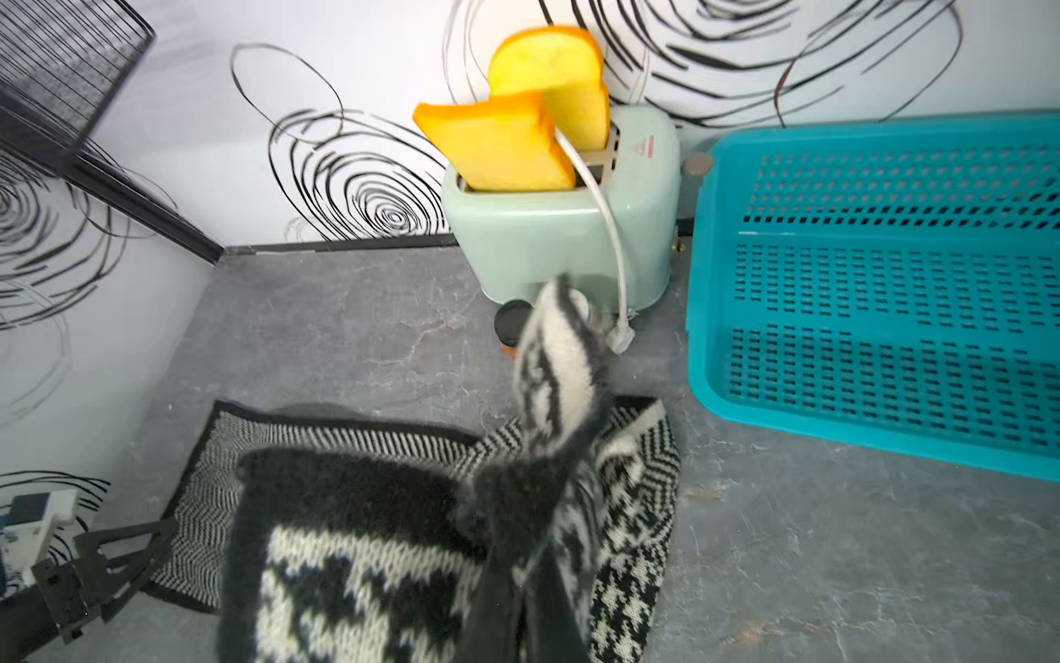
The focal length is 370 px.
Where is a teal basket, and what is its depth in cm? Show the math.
Pixel: (698, 258)
Edges: (872, 124), (872, 448)
Size in the image = 448 - 124 = 324 px
Real size: about 26.3 cm
Distance from the camera = focal length * real size / size in the image = 370 * 26.3 / 324 = 30.0 cm
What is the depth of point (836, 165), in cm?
34.9
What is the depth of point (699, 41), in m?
0.327
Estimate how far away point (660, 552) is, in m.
0.342
